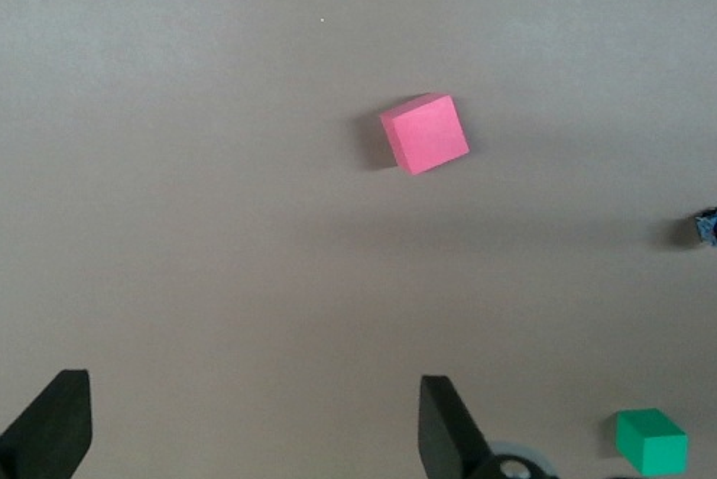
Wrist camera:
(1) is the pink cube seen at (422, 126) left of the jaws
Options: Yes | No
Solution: No
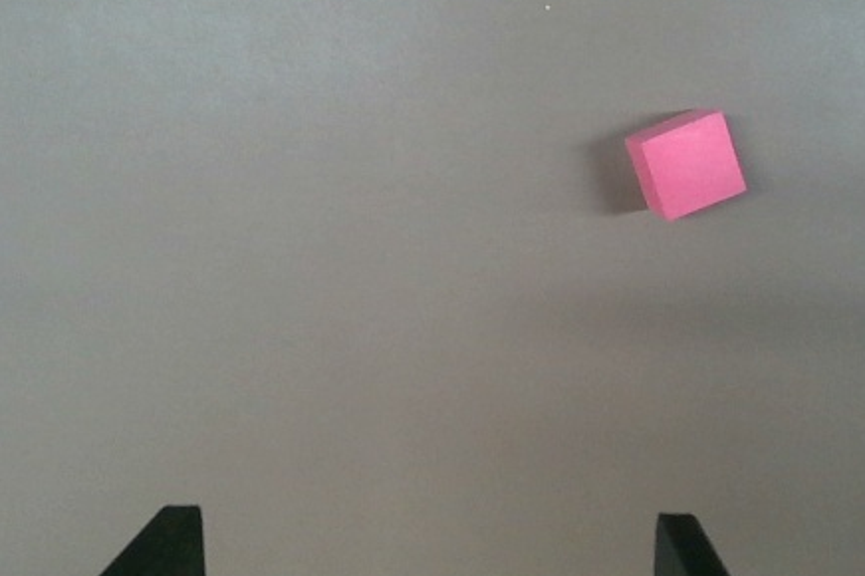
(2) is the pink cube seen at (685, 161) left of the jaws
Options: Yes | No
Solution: No
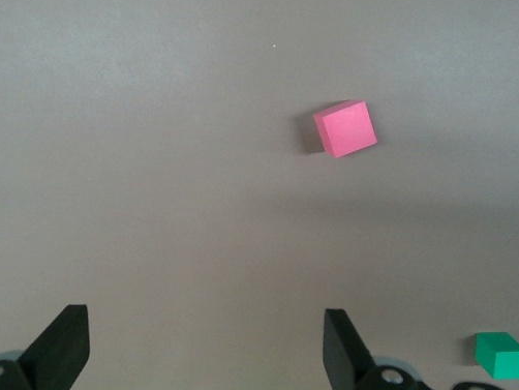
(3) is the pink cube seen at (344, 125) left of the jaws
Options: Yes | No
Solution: No
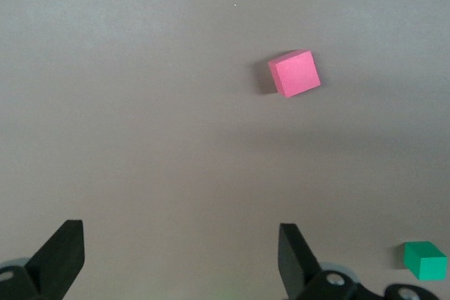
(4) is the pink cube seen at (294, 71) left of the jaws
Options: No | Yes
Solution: No
